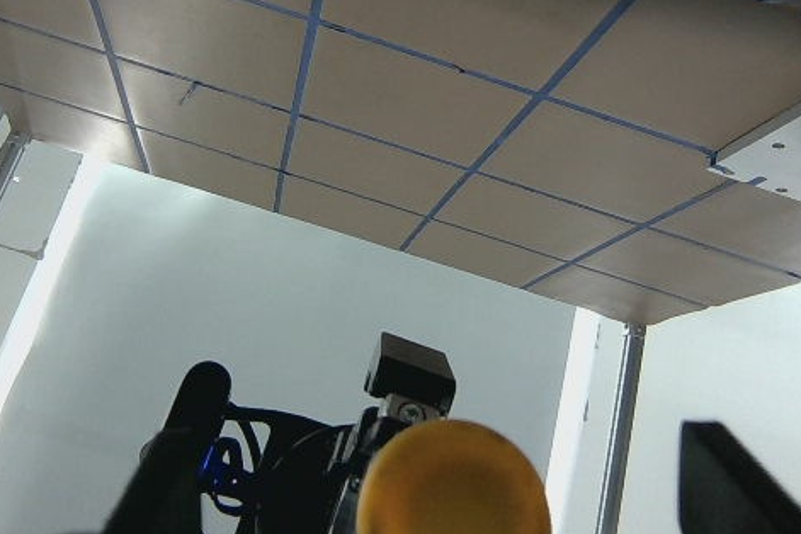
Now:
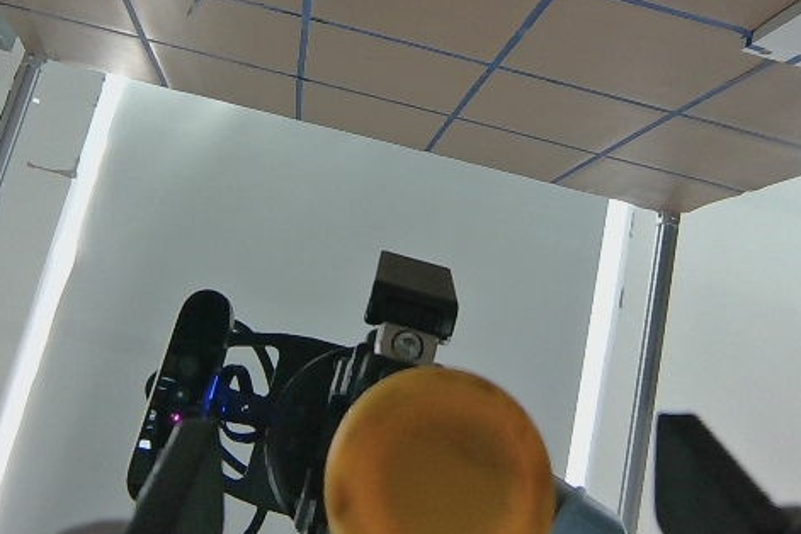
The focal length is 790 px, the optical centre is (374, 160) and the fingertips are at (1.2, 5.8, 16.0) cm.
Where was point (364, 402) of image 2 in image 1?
[393, 444]
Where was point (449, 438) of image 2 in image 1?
[466, 479]
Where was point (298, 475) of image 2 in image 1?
out of view
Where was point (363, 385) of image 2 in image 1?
[379, 441]
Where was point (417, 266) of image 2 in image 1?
[416, 348]
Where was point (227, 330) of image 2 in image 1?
[225, 402]
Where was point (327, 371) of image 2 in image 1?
[317, 450]
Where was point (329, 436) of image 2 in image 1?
[328, 500]
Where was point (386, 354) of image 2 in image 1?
[396, 419]
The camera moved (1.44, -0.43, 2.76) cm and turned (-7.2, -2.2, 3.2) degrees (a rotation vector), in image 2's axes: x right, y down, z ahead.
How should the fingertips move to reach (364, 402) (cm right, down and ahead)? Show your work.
Same point in image 1: (393, 444)
Lens distortion: small
Without the rotation = (393, 444) rotated by (7.2, 2.2, -3.2) degrees = (435, 334)
Disparity in x = 435 − 364 = 71 px
Pixels from centre = 435 − 374 = 61 px
Depth = (focal length × move right − pixels from centre × move ahead) / disparity = (790 × 1.44 − 61 × 2.76) / 71 = (1137.6 − 168.36) / 71 = 969.24 / 71 = 13.7 cm
Right of the camera = (x − centre x) × depth / focal length = (364 − 374) × 13.7 / 790 = -0.2 cm
Down from the camera = (y − centre y) × depth / focal length = (402 − 160) × 13.7 / 790 = 4.2 cm
From the fingertips = (right, down, depth) − fingertips = (-0.2, 4.2, 13.7) − (1.2, 5.8, 16.0) = (-1.4, -1.6, -2.3) cm
Would closing now pinch that exact spot? no
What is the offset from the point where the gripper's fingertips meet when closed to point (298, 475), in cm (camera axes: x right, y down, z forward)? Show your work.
Same point in image 1: out of view, so can't triangulate
Depth ≈ 29.5 cm
Right of the camera = (x − centre x) × depth / focal length = (298 − 374) × 29.5 / 790 = -2.8 cm
Down from the camera = (y − centre y) × depth / focal length = (475 − 160) × 29.5 / 790 = 11.8 cm
From the fingertips = (right, down, depth) − fingertips = (-2.8, 11.8, 29.5) − (1.2, 5.8, 16.0) = (-4.0, 6.0, 13.5) cm
Would closing now pinch that exact spot? no
